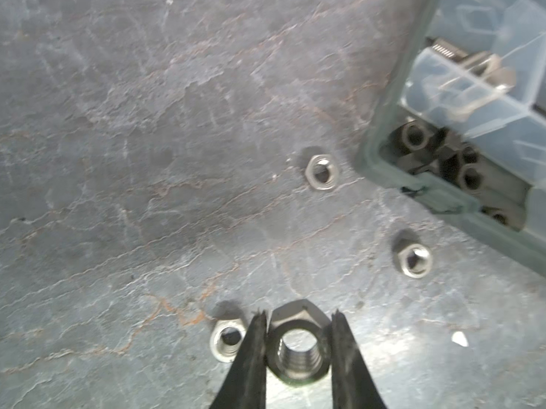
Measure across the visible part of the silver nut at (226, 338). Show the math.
Physical size: about 2.7 cm
Opposite edges: (217, 359), (235, 319)
Apparent size = sqrt((235 - 217)^2 + (359 - 319)^2) = 44 px
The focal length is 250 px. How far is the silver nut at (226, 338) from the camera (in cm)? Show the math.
Depth = focal length * physical size / apparent size = 250 * 2.7 / 44 = 15.3 cm
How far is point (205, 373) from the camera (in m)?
0.16
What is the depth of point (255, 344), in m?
0.07
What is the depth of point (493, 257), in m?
0.20
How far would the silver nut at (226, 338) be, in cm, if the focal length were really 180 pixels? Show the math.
Depth = focal length * physical size / apparent size = 180 * 2.7 / 44 = 11.0 cm
